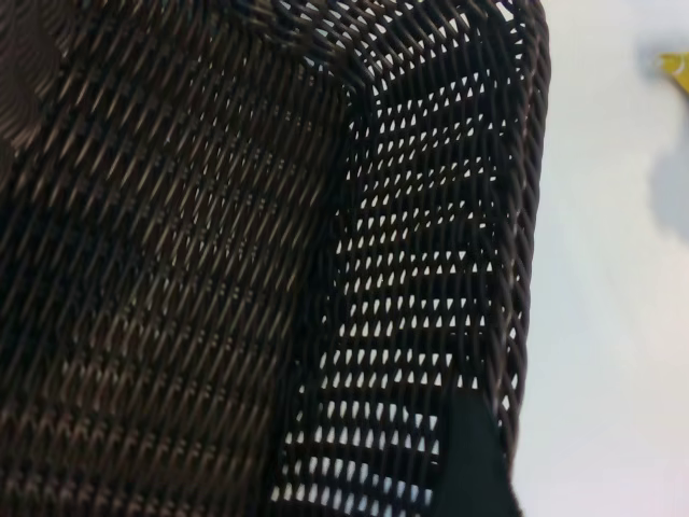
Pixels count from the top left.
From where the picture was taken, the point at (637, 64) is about 38.5 cm away.
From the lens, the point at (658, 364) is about 35.7 cm away.
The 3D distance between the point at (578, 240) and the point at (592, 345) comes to 6.3 cm.
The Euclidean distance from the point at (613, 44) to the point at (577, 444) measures 25.9 cm.
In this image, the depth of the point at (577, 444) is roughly 31.7 cm.
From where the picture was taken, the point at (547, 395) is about 31.3 cm away.
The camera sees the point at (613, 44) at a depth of 37.8 cm.
